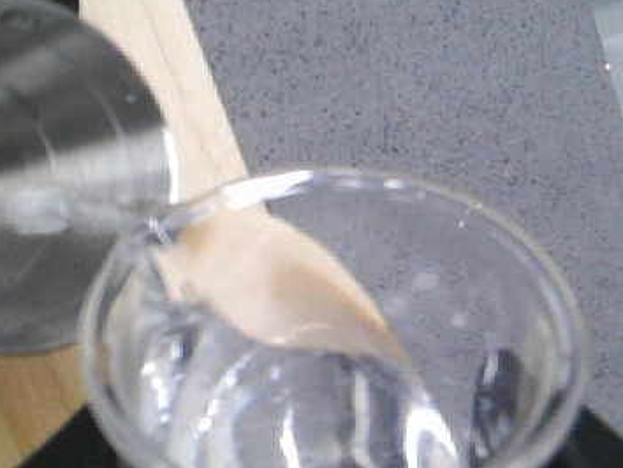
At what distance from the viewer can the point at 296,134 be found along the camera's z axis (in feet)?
1.217

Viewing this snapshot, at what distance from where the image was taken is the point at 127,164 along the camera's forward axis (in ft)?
0.438

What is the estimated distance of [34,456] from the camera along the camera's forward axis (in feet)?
0.295

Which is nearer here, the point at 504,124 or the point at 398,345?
the point at 398,345

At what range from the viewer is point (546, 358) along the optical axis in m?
0.103

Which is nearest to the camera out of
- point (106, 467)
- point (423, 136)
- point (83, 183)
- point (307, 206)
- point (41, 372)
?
point (106, 467)

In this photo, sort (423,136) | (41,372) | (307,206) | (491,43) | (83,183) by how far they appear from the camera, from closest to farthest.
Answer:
1. (307,206)
2. (83,183)
3. (41,372)
4. (423,136)
5. (491,43)

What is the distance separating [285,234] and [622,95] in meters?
0.494

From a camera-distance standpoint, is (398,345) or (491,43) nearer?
(398,345)

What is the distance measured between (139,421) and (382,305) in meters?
0.037

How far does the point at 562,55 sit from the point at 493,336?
17.20 inches

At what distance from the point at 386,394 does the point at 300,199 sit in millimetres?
34

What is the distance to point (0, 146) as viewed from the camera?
5.39 inches

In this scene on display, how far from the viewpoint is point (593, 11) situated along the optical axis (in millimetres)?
545

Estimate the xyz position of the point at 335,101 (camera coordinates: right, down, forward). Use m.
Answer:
(0.011, -0.060, 0.387)

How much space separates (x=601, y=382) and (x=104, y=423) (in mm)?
480

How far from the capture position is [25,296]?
0.127 m

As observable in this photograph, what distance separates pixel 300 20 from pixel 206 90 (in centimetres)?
7.9

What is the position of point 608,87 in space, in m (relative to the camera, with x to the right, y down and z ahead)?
(0.190, -0.094, 0.546)

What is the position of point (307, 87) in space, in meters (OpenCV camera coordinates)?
(-0.002, -0.065, 0.376)

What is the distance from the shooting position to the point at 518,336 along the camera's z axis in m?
0.107

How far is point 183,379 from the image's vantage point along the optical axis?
0.116 metres

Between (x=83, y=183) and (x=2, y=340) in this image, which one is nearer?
(x=2, y=340)
